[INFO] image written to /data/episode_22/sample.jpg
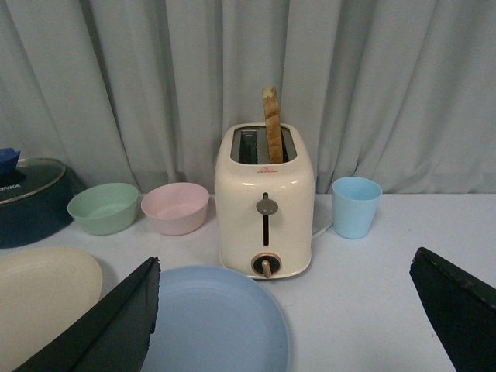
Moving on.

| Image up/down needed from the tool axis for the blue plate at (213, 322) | down |
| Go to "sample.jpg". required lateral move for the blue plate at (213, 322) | left |
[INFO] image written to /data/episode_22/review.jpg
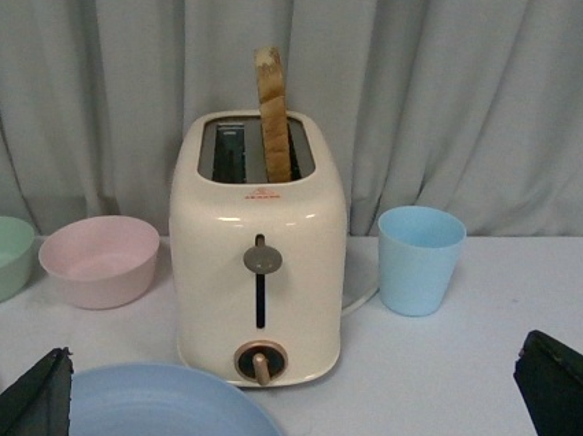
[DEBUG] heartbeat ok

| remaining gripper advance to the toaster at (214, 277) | 9.2 inches |
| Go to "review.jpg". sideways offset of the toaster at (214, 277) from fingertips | left: 0.7 inches |
